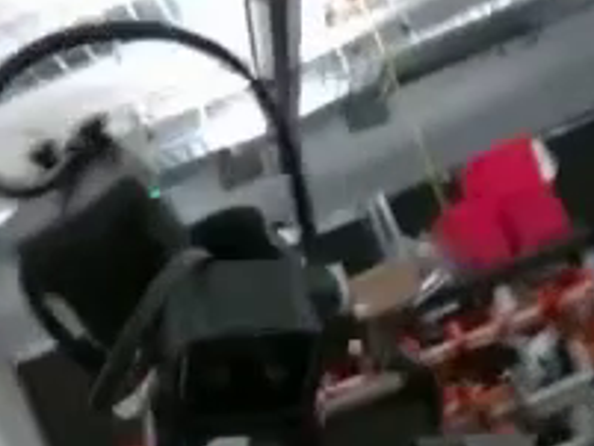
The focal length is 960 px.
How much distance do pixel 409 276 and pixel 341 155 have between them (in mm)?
2828

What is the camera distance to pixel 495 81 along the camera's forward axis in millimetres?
5006

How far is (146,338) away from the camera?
328 mm

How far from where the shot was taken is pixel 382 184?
16.286 feet

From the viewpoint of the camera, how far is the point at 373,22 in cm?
473.0

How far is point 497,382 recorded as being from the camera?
6.987 feet

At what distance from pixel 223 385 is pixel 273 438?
2.7 cm

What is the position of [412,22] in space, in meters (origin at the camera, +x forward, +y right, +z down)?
(4.772, 0.551, -0.963)

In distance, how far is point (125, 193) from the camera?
0.336m

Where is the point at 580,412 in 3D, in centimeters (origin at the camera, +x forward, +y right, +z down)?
(207.8, 61.6, 41.5)

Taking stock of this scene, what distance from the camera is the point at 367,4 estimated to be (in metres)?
4.745

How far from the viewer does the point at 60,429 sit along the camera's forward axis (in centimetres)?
467.9

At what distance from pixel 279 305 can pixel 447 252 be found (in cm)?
194.9

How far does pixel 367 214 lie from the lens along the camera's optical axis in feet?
16.169

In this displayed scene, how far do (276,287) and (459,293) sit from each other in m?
1.881

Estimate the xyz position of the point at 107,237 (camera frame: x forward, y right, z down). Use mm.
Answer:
(335, -67, 6)

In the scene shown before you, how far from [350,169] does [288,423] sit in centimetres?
470.1
